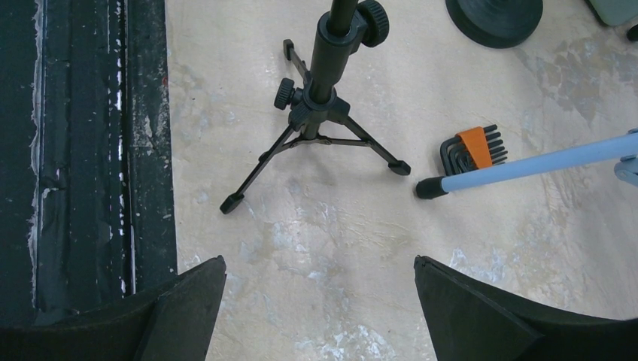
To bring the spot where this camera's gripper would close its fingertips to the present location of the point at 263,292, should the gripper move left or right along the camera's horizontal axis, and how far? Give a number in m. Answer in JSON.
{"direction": "left", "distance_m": 0.049}

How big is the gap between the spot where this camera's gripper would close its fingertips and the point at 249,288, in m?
0.150

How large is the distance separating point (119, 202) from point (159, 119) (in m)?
0.081

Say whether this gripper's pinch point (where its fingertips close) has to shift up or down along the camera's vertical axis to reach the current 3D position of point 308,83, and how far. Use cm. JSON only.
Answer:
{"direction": "up", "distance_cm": 9.8}

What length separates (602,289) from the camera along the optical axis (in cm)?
31.7

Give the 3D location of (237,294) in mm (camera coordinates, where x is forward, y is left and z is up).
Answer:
(271, 73, -92)

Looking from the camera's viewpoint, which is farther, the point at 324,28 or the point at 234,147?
the point at 234,147

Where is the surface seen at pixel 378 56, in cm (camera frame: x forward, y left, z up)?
(33.4, -5.5, 13.2)

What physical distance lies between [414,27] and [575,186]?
0.779 ft

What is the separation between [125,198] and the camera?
27.3 cm

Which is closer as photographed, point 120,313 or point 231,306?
point 120,313

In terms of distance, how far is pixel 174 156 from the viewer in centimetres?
28.6

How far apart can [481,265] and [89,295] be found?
336 mm

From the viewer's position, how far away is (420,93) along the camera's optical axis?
332 mm

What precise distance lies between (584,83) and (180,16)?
1.439ft

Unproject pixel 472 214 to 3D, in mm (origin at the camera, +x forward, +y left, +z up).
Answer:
(314, -142, -29)

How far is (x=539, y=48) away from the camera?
1.197ft

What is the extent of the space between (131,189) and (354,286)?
8.24 inches

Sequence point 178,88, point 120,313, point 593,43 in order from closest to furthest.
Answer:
point 120,313 < point 178,88 < point 593,43

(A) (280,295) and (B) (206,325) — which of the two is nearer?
(B) (206,325)

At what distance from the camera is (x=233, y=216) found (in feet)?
0.930

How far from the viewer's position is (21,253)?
0.815ft

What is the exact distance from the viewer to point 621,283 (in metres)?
0.322

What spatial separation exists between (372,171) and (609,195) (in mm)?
258

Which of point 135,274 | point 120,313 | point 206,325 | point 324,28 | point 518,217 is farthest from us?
point 518,217

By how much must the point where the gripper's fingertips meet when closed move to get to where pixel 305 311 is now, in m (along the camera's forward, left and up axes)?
(0.130, 0.014, -0.072)

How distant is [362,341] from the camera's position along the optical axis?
0.277m
